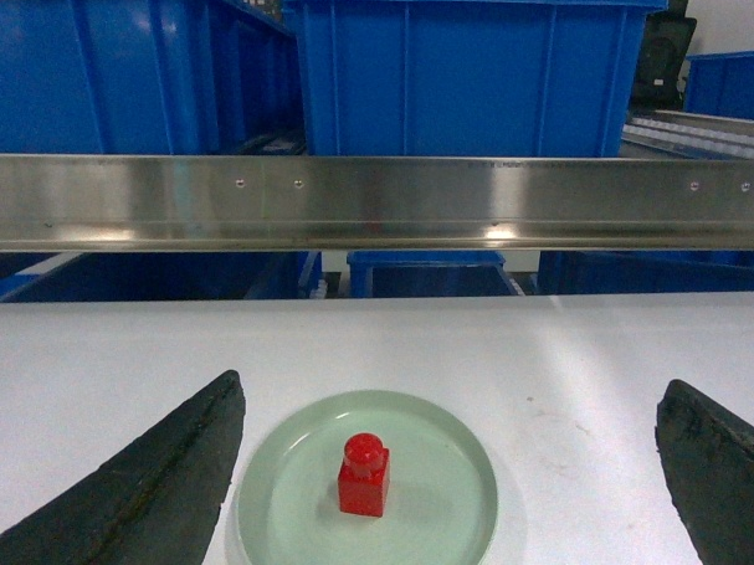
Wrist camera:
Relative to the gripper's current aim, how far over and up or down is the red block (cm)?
left: 4.1 cm, down: 21.0 cm

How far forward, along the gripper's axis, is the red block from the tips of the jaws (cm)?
~13.8 cm

